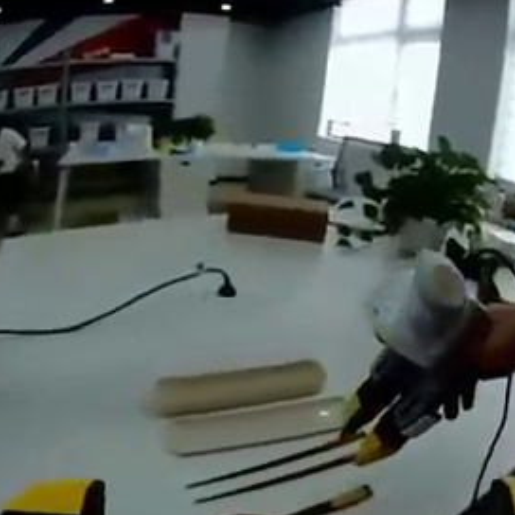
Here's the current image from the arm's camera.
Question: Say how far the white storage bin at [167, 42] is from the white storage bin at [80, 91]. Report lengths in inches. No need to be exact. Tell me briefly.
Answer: About 58 inches, straight-line.

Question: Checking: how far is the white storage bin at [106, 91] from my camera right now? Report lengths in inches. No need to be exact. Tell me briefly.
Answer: Approximately 176 inches.

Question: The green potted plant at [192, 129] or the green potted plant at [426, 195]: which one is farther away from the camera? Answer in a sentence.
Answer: The green potted plant at [192, 129] is more distant.

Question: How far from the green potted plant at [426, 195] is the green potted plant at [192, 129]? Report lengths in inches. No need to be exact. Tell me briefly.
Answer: Best guess: 115 inches.

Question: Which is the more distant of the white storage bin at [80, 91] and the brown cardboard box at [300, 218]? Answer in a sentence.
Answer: I think the white storage bin.

